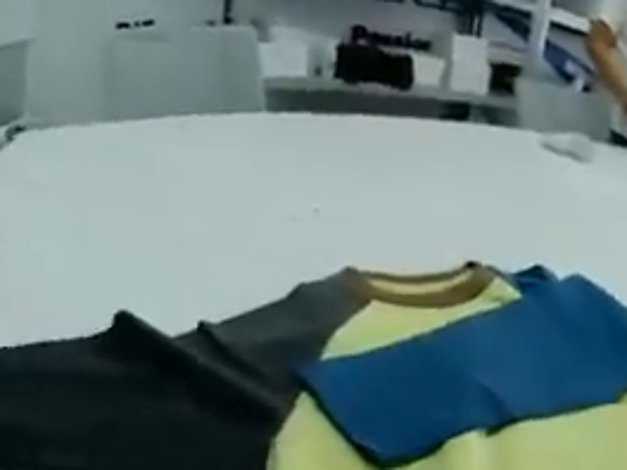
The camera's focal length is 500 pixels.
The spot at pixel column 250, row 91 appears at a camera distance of 137.8 centimeters.
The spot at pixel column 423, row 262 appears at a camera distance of 45.9 centimeters.
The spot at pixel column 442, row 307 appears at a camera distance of 37.8 centimeters.
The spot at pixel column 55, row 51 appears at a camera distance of 220.1 centimeters.
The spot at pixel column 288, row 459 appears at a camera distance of 23.0 centimeters.
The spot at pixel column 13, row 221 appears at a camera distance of 50.5 centimeters.
